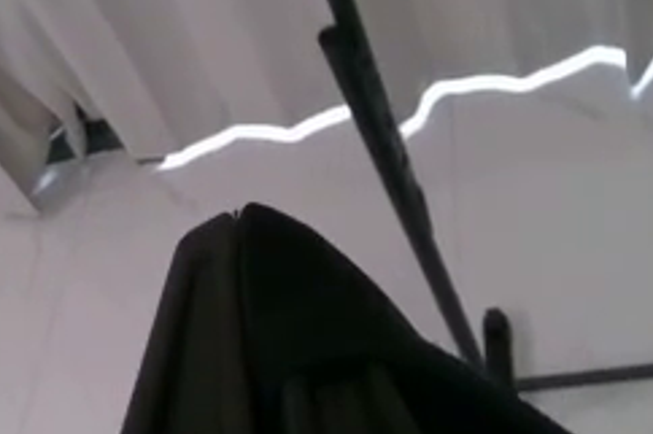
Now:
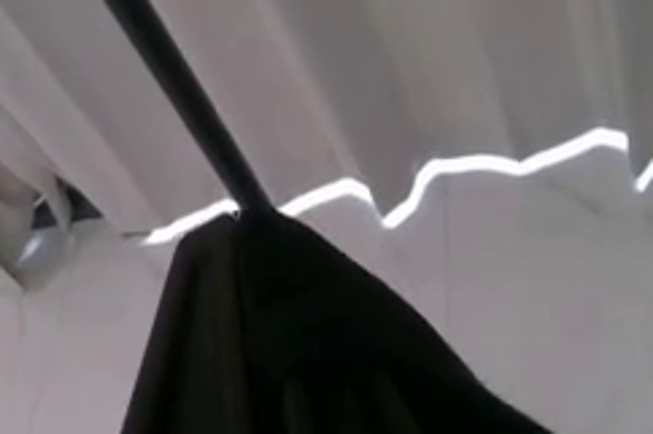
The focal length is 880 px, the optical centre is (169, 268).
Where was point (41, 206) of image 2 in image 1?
[58, 138]
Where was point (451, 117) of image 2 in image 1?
[458, 38]
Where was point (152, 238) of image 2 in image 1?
[166, 164]
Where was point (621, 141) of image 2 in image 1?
[619, 57]
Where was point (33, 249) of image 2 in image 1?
[48, 182]
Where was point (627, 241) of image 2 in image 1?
[625, 141]
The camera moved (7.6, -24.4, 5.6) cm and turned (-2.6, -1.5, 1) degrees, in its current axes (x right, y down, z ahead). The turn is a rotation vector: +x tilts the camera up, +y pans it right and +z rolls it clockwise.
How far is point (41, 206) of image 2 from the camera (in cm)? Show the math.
Same point in image 1: (58, 138)
Lens distortion: small
With the camera's turn undone = (58, 138) rotated by (2.6, 1.5, -1) degrees = (78, 99)
Parallax in y = 99 - 206 = -107 px
Pixels from centre = 99 - 268 = -169 px
Depth = (focal length × move down - pixels from centre × move ahead) / parallax = (880 × (-24.4) - (-169) × 5.6) / (-107) = (-21472 - (-946.4)) / (-107) = -20525.6 / (-107) = 191.8 cm
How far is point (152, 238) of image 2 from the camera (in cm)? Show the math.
Same point in image 1: (166, 164)
Lens distortion: small
With the camera's turn undone = (166, 164) rotated by (2.6, 1.5, -1) degrees = (187, 123)
Parallax in y = 123 - 238 = -115 px
Pixels from centre = 123 - 268 = -145 px
Depth = (focal length × move down - pixels from centre × move ahead) / parallax = (880 × (-24.4) - (-145) × 5.6) / (-115) = (-21472 - (-812)) / (-115) = -20660 / (-115) = 179.7 cm
